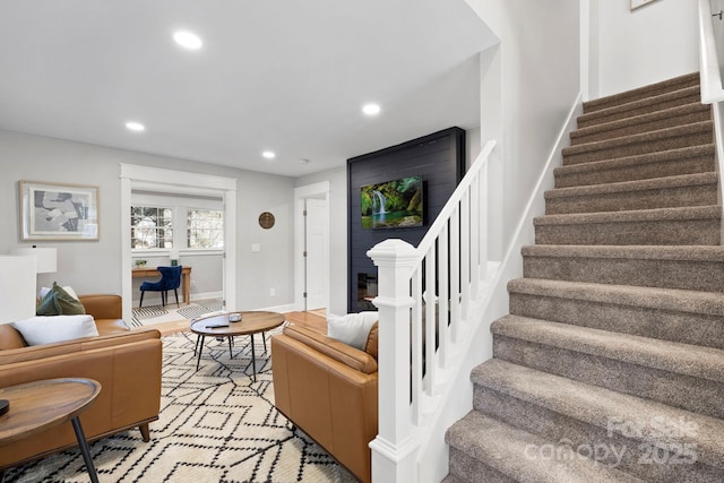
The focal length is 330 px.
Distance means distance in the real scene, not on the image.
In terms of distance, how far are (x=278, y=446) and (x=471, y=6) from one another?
8.66 ft

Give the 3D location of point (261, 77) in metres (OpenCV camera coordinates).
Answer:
(-0.72, -1.17, 2.39)

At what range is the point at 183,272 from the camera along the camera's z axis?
21.4 feet

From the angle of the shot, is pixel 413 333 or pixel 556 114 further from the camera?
pixel 556 114

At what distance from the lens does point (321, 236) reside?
6.05 meters

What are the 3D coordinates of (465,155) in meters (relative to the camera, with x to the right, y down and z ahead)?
(1.10, -0.91, 3.55)

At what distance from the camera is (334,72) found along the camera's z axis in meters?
2.33

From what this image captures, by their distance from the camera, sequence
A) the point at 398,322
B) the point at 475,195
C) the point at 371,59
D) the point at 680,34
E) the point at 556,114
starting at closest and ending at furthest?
the point at 398,322, the point at 475,195, the point at 371,59, the point at 556,114, the point at 680,34

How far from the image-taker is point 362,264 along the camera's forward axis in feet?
15.1

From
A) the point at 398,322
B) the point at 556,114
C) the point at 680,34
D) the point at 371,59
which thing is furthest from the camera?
the point at 680,34

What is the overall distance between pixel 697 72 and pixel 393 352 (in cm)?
341

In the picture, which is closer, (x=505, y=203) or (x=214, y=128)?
(x=505, y=203)

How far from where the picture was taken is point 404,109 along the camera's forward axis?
299 centimetres

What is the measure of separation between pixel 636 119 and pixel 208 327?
3.91m

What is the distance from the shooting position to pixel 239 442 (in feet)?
6.55

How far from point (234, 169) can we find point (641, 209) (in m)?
4.88

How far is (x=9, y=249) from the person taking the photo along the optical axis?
135 inches

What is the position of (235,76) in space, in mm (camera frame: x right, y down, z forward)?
(-895, -1172, 2369)

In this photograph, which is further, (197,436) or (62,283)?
(62,283)

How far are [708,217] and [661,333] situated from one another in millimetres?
688

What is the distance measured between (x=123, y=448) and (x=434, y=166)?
11.4 feet

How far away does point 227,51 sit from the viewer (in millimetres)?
2061

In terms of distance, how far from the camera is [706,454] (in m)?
1.00
